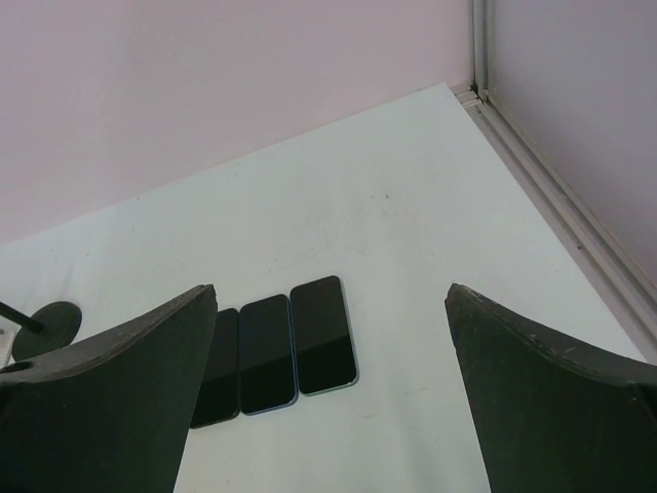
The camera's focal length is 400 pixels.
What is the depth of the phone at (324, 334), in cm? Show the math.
Actual span ≈ 7.0 cm
Endpoints: (293, 340), (349, 330)
Span in the image = √((349 - 293)² + (340 - 330)²) = 57 px
Depth = focal length · actual span / span in the image = 400 · 7.0 / 57 = 49.1 cm
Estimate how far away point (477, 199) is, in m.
0.547
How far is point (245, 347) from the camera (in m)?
0.504
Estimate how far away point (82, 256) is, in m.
0.738
